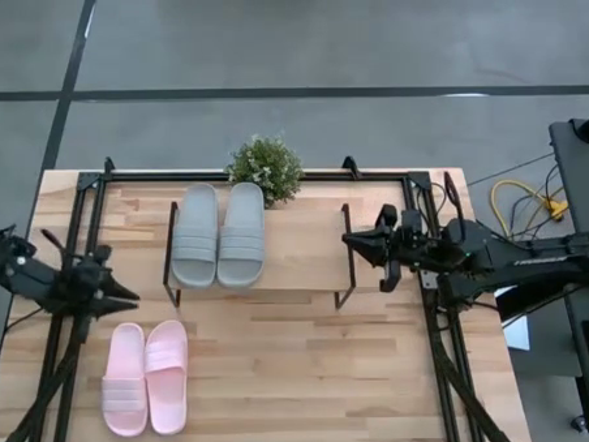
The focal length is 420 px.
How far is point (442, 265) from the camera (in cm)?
73.6
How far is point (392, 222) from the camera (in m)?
0.794
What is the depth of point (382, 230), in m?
0.753
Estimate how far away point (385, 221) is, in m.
0.811
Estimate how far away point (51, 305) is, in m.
0.904
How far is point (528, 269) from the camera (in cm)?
83.9
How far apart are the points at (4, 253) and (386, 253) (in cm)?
66.2
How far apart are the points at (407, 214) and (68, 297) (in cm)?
61.0
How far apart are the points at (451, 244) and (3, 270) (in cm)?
74.7
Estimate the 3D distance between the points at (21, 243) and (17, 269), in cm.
8.9
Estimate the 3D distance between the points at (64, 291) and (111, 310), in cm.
9.7
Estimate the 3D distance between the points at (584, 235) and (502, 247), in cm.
14.3
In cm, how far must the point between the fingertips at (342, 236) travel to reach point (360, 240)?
3.5
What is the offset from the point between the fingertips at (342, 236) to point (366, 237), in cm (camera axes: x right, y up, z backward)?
4.5, -0.2, 0.2
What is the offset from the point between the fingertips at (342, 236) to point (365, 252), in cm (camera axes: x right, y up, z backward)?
4.2, -2.9, 0.7
